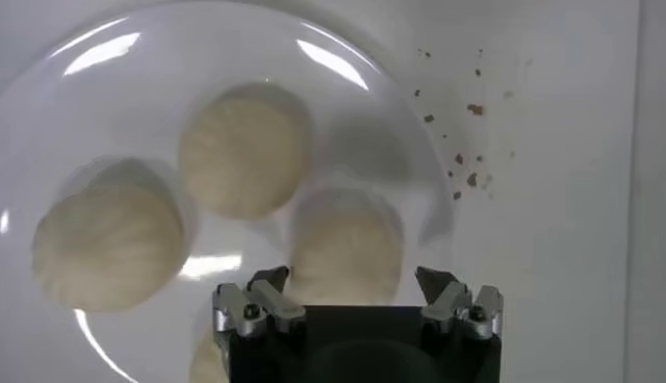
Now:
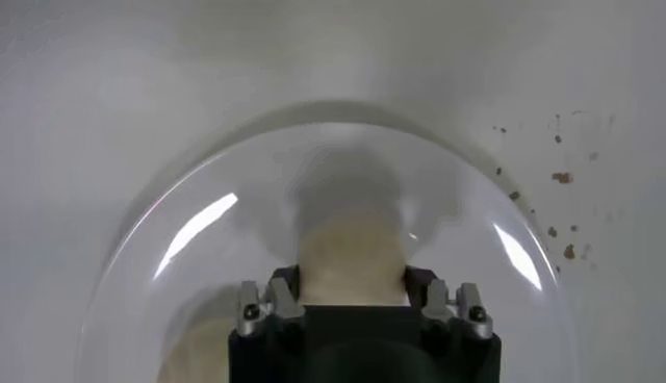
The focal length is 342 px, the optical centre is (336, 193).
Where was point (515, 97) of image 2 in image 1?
[444, 24]
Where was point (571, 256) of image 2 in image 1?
[473, 184]
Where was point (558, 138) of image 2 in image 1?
[478, 72]
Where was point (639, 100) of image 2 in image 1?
[556, 49]
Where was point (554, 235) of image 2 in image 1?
[460, 162]
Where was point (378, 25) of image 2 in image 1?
out of view
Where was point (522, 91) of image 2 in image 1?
[452, 20]
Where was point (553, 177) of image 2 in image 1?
[467, 108]
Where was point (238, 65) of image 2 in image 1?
out of view
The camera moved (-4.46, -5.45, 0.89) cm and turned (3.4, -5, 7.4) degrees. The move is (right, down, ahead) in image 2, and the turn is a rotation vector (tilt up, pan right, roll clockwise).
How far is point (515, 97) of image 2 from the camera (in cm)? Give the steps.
In image 1: (444, 24)
Lens distortion: small
With the camera's turn undone = (444, 24) rotated by (-3.4, 5, -7.4) degrees = (452, 30)
Shift in y = 30 - 97 = -67 px
Pixels from centre = 30 - 193 = -163 px
Depth = (focal length * move down - pixels from centre * move ahead) / shift = (342 * (-5.45) - (-163) * 0.89) / (-67) = (-1863.9 - (-145.07)) / (-67) = -1718.83 / (-67) = 25.7 cm
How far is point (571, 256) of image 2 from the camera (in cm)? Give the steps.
In image 1: (473, 184)
Lens distortion: small
With the camera's turn undone = (473, 184) rotated by (-3.4, 5, -7.4) degrees = (508, 184)
Shift in y = 184 - 256 = -72 px
Pixels from centre = 184 - 193 = -9 px
Depth = (focal length * move down - pixels from centre * move ahead) / shift = (342 * (-5.45) - (-9) * 0.89) / (-72) = (-1863.9 - (-8.01)) / (-72) = -1855.89 / (-72) = 25.8 cm
